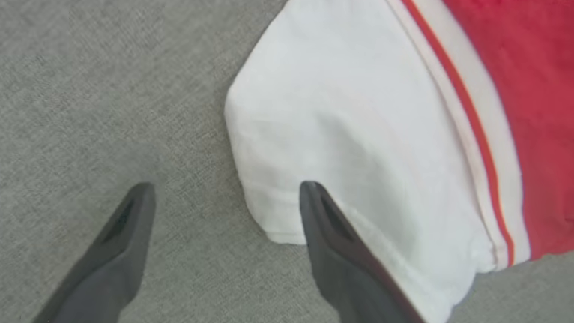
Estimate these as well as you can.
How much is the distance from the spot at (409, 101) to the spot at (162, 159)? Use a full sentence. Measured in 3D, the distance from the spot at (409, 101) to the spot at (162, 159) is 0.103 meters.
Depth estimate for the spot at (553, 207), please. Use a full sentence. The estimated depth of the spot at (553, 207) from the camera is 0.169 meters.
Tell me: the spot at (162, 159) or the spot at (515, 215), which is nearer the camera? Use a full sentence. In the depth comparison of the spot at (162, 159) and the spot at (515, 215), the closer one is the spot at (162, 159).
